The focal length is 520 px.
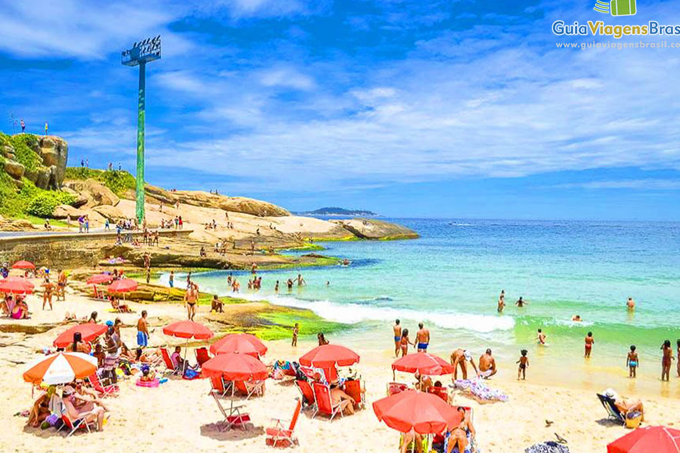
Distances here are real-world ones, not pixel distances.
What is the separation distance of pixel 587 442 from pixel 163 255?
35.7 metres

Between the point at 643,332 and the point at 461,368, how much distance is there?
12.5m

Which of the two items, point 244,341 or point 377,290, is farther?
point 377,290

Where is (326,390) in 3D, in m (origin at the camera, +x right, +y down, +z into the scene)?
(-0.27, 3.43, 10.76)

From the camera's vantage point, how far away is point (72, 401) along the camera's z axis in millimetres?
9445

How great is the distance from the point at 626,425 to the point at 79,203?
188ft

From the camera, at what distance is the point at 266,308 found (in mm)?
25008

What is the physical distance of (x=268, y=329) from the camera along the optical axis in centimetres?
2057

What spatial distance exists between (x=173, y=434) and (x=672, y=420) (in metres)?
10.9

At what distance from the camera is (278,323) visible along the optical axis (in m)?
22.0

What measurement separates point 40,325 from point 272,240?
46.4 metres

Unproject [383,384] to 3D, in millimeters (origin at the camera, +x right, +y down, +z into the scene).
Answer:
(1161, 4223, 13741)

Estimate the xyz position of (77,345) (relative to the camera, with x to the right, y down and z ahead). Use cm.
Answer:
(-586, 265, 1152)

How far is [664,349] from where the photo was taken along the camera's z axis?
14971 millimetres

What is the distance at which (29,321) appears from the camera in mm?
17620

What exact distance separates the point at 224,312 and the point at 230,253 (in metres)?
24.8

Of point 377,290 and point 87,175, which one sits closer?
point 377,290

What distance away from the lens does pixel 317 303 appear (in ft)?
92.5

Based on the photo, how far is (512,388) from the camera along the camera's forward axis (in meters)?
13.7

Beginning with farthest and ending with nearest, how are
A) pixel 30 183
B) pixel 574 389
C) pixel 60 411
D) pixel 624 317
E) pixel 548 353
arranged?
pixel 30 183
pixel 624 317
pixel 548 353
pixel 574 389
pixel 60 411

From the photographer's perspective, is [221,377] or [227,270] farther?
[227,270]

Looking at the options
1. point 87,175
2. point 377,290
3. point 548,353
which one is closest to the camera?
point 548,353

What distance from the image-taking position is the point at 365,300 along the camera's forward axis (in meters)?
29.7
